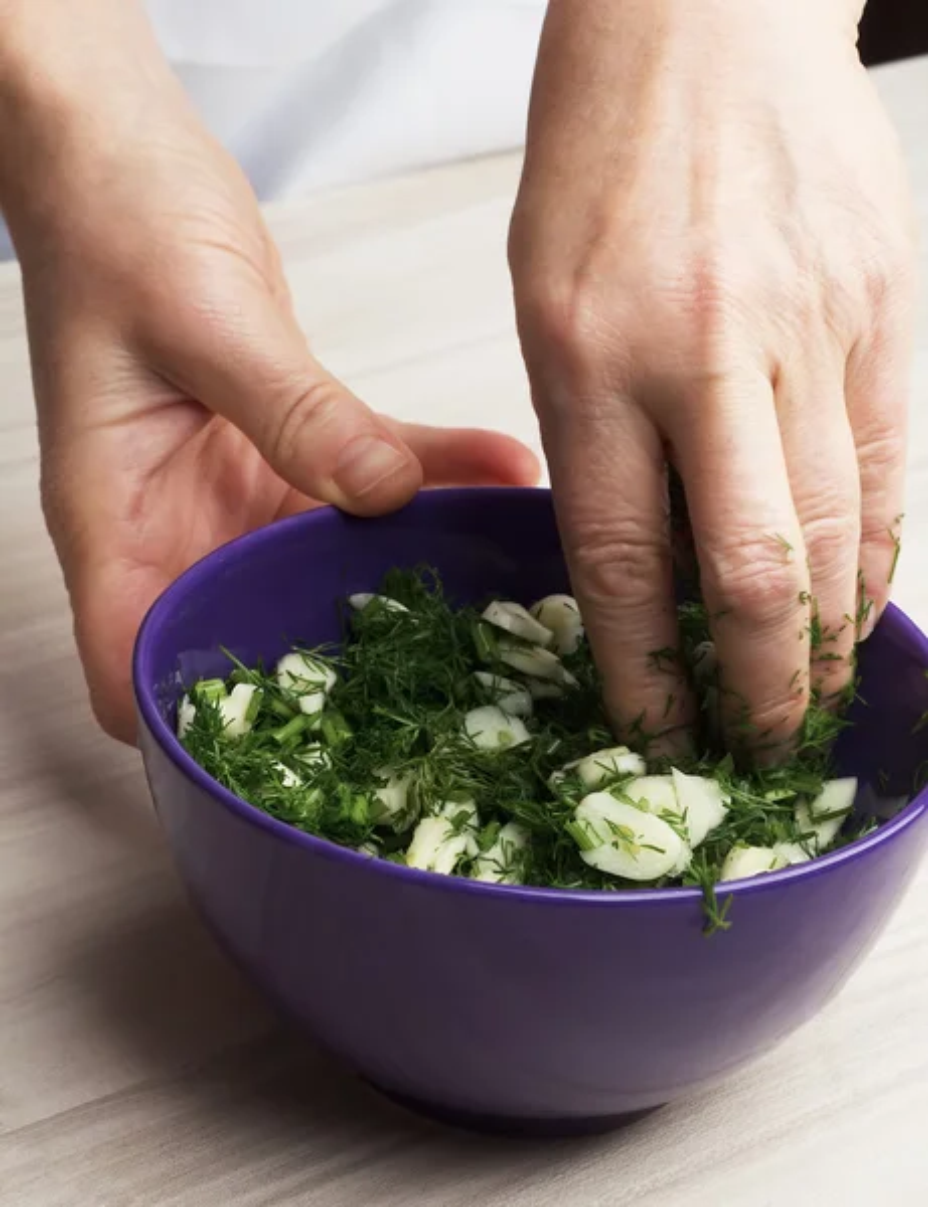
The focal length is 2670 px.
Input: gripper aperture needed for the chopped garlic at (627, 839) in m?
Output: 0.013
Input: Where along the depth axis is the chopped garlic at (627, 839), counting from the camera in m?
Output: 0.474
